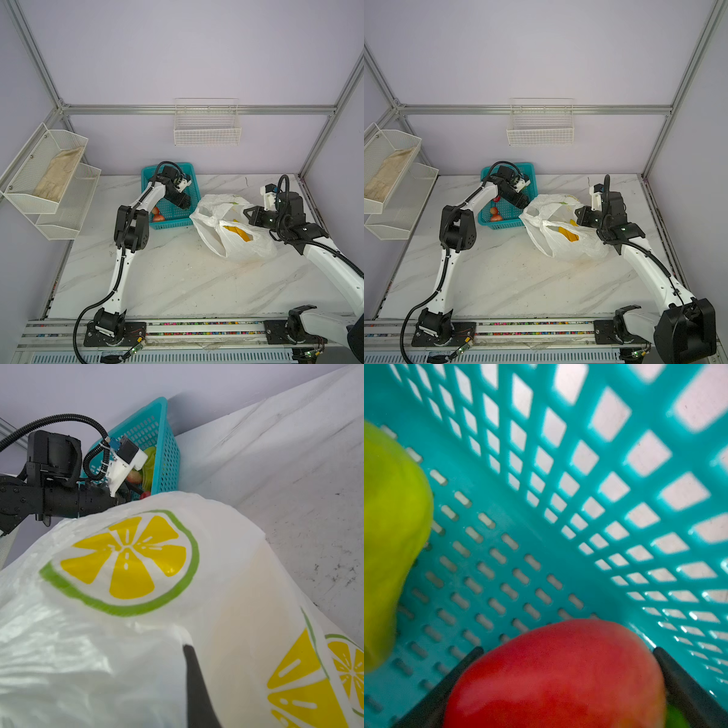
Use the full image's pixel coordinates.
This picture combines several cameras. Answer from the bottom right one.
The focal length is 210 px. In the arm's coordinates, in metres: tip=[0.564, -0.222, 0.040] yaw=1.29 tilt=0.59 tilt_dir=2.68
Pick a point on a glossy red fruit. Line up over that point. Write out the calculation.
Glossy red fruit: pixel (555, 686)
Spot straight below the gripper: (568, 662)
Gap right in the image ≈ -0.008 m
Gap up in the image ≈ 0.009 m, after correcting for the viewing angle (in raw pixels, the point is below the landing spot)
Image right, in the arm's axes = (cos(yaw), sin(yaw)) = (cos(1.29), sin(1.29)) = (0.277, 0.961)
Image up, in the arm's axes = (-sin(yaw), cos(yaw)) = (-0.961, 0.277)
Move = gap right × image right + gap up × image up = -0.008 × (0.277, 0.961) + 0.009 × (-0.961, 0.277) = (-0.011, -0.005) m
Target = tip + move = (0.564, -0.222) + (-0.011, -0.005) = (0.553, -0.227) m
Length of the move = √((-0.011)² + (-0.005)²) = 0.012 m
Lined up before moving (within 0.02 m)? 0.012 < 0.02, so yes
